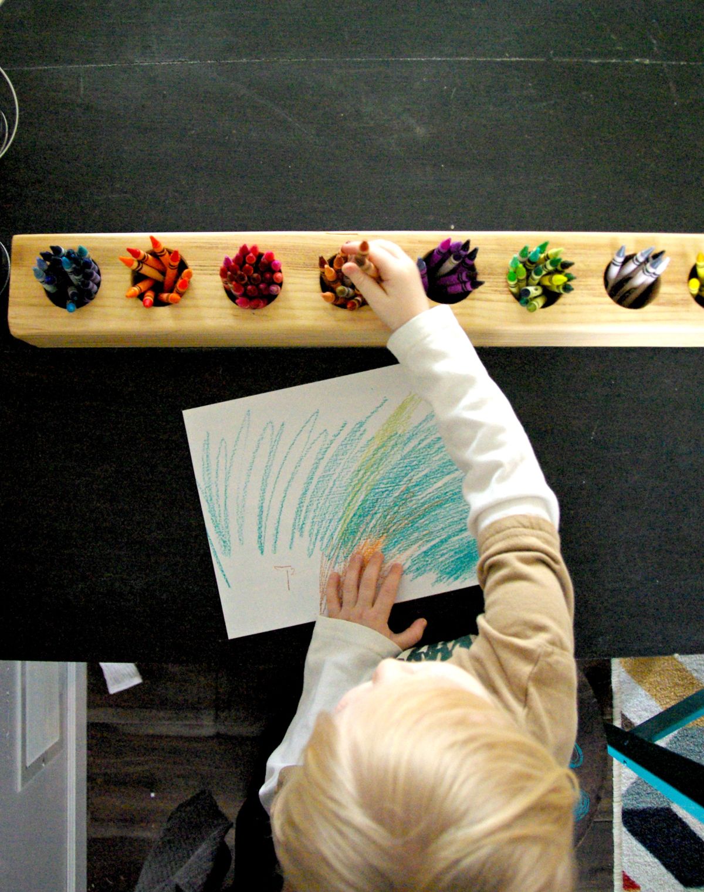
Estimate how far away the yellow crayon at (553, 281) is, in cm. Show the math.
Opposite edges: (540, 284), (567, 278)
True size ≈ 2.3 cm
Apparent size = √((567 - 540)² + (284 - 278)²) = 28 px
Focal length ≈ 570 px
Depth = focal length × true size / apparent size = 570 × 2.3 / 28 = 46.8 cm
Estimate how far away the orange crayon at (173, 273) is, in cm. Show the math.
Opposite edges: (176, 249), (167, 292)
True size ≈ 3.9 cm
Apparent size = √((176 - 167)² + (292 - 249)²) = 44 px
Depth = focal length × true size / apparent size = 570 × 3.9 / 44 = 50.5 cm
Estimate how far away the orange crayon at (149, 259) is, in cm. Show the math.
Opposite edges: (126, 249), (166, 269)
True size ≈ 3.8 cm
Apparent size = √((166 - 126)² + (269 - 249)²) = 45 px
Depth = focal length × true size / apparent size = 570 × 3.8 / 45 = 48.1 cm
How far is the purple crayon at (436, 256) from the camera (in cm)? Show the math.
Opposite edges: (419, 269), (451, 245)
True size ≈ 3.5 cm
Apparent size = √((451 - 419)² + (269 - 245)²) = 40 px
Depth = focal length × true size / apparent size = 570 × 3.5 / 40 = 49.9 cm
